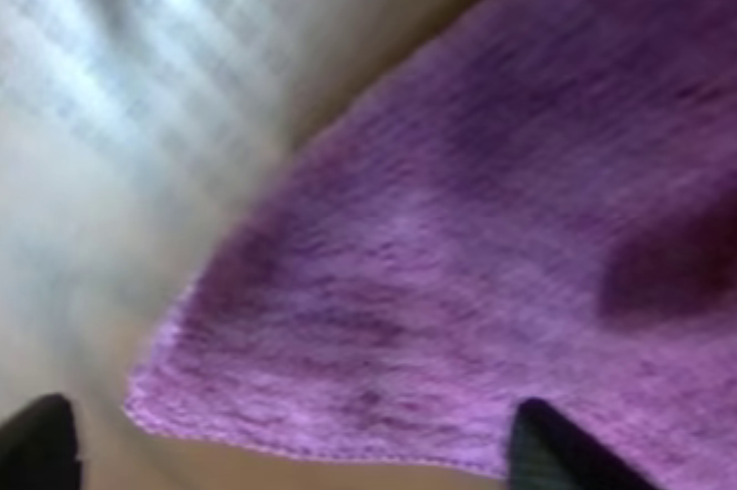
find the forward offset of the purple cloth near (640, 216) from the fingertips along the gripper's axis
0.013 meters.
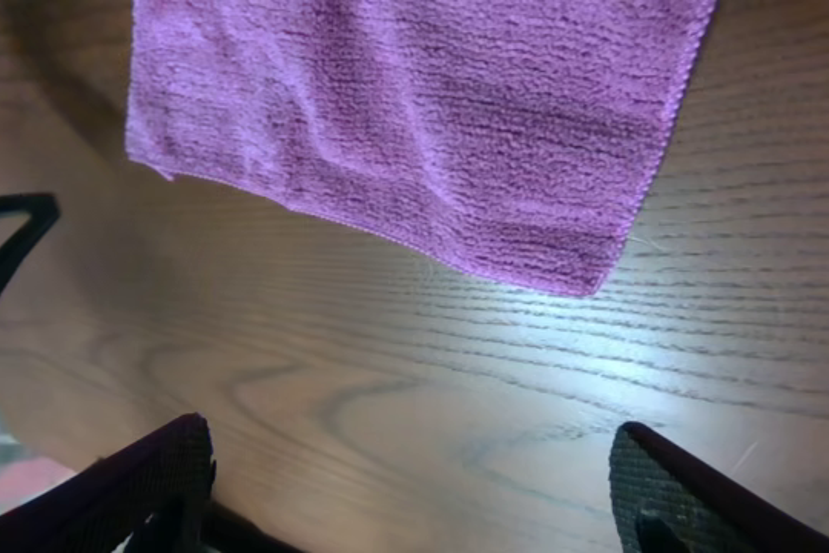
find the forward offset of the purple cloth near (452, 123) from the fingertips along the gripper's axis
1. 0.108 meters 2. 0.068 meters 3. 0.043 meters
1
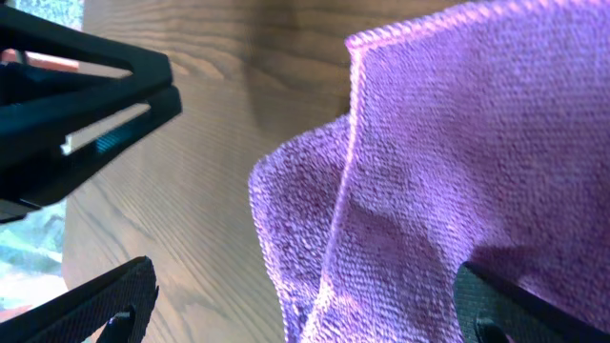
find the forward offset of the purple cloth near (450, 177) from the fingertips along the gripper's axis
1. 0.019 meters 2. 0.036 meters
2
